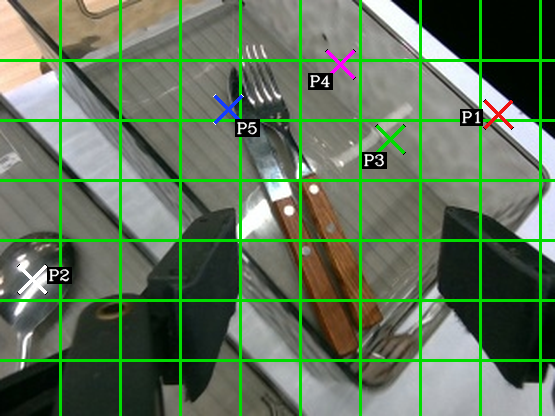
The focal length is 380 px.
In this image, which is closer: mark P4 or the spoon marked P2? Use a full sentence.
Between the spoon marked P2 and mark P4, the nearer to the camera turns out to be the spoon marked P2.

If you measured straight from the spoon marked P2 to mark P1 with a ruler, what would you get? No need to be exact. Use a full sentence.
Measured in 3D, the distance from the spoon marked P2 to mark P1 is 35 cm.

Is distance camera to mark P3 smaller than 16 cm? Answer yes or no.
No

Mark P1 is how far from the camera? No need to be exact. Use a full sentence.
As far as I can tell, mark P1 is 30 cm from the camera.

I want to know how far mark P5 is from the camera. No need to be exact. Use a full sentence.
The estimated depth of mark P5 from the camera is 27 cm.

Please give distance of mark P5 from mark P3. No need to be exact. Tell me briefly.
From mark P5 to mark P3 it is 12 cm.

